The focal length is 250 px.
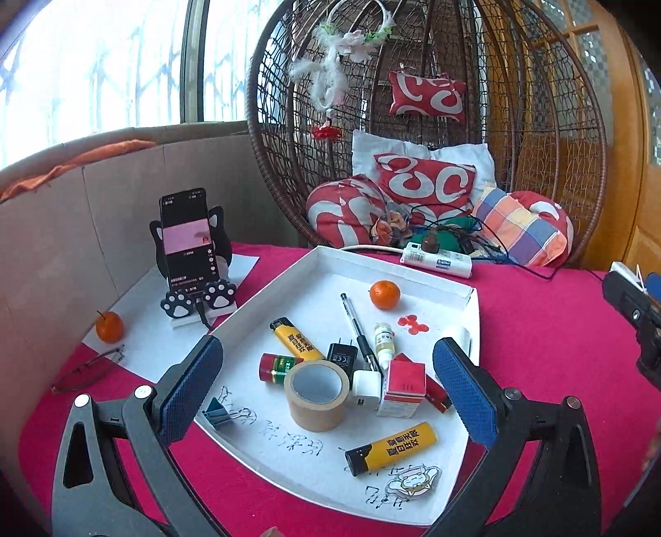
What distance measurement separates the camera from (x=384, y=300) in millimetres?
325

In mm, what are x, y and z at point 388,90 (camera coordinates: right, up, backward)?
(248, 723, -812)

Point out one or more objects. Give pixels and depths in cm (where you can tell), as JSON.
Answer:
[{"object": "shallow white cardboard tray", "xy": [470, 297], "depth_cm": 31.7}, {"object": "black pen", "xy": [355, 326], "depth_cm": 30.2}, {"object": "red-and-white carton", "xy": [403, 388], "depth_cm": 18.0}, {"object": "small orange mandarin", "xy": [384, 294], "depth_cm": 32.5}, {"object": "steel binder clip", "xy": [219, 412], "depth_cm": 18.8}, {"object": "crimson tablecloth", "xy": [545, 330]}]

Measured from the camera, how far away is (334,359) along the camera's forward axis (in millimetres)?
241

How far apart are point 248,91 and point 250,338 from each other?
476 millimetres

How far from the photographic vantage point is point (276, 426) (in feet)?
0.638

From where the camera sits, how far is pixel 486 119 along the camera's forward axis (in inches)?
30.50

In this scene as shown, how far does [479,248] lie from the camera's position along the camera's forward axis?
0.593m

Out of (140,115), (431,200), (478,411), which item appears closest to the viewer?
(478,411)

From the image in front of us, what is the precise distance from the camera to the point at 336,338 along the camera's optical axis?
29.2cm

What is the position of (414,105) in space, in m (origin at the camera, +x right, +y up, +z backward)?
(0.333, 0.629, -0.780)

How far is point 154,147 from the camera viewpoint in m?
0.365

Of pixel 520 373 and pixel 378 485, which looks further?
pixel 520 373

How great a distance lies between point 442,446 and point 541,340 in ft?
0.770

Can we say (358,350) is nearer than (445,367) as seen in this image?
No

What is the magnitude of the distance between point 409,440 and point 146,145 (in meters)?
0.582

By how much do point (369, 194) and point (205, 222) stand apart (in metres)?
0.431

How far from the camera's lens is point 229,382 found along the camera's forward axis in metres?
0.231
